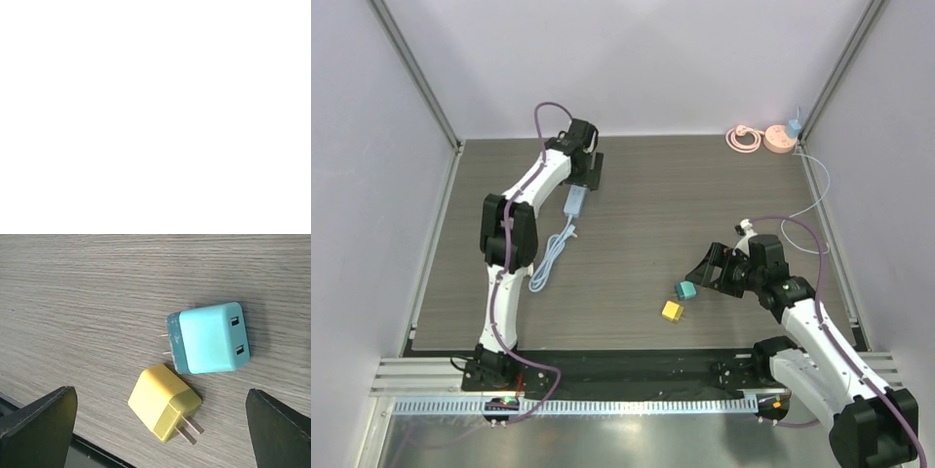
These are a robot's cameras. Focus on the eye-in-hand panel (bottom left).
### Measure the yellow square plug @ [163, 401] to the teal square plug @ [211, 340], straight line.
63 mm

### Measure pixel [130, 370] to pixel [289, 292], straight line.
151 mm

### Measure pixel [308, 320] to pixel [248, 238], straight line.
60 mm

### Measure pixel [15, 240] to pixel [253, 413], straight line.
332 mm

